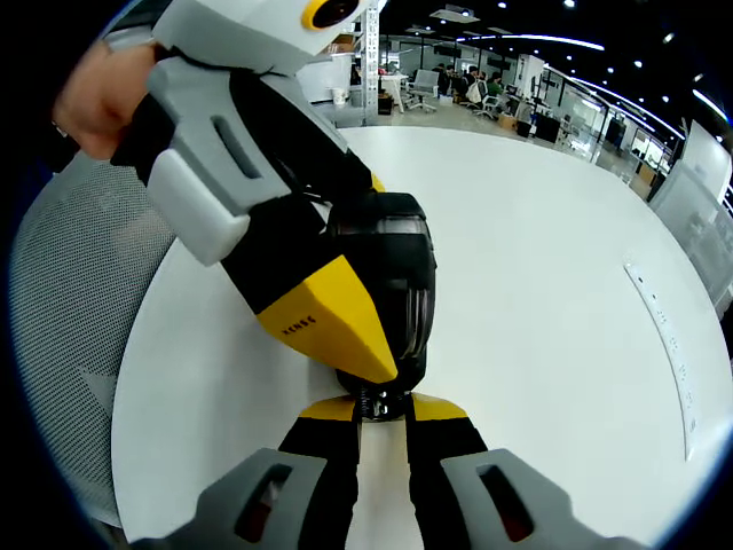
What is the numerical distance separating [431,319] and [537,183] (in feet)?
1.15

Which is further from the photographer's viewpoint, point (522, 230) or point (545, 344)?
point (522, 230)

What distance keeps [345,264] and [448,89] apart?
574.5 cm

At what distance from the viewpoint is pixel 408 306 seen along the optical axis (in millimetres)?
87

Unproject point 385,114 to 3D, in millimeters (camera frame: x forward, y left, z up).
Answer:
(3294, -145, 2717)

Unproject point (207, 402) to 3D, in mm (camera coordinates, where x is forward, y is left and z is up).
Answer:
(115, 110, -79)

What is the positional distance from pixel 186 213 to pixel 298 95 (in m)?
0.10

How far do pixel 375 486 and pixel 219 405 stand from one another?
105 millimetres

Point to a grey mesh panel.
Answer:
(69, 298)

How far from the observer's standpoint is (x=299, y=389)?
0.13m

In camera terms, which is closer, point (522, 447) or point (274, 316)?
point (274, 316)

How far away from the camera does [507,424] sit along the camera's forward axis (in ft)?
0.36

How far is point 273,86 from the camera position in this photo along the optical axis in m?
0.08

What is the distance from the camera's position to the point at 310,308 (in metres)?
0.06

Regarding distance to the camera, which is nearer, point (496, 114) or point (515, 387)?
point (515, 387)

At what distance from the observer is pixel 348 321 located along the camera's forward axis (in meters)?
0.07

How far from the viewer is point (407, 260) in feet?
0.28

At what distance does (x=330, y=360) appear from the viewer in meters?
0.07
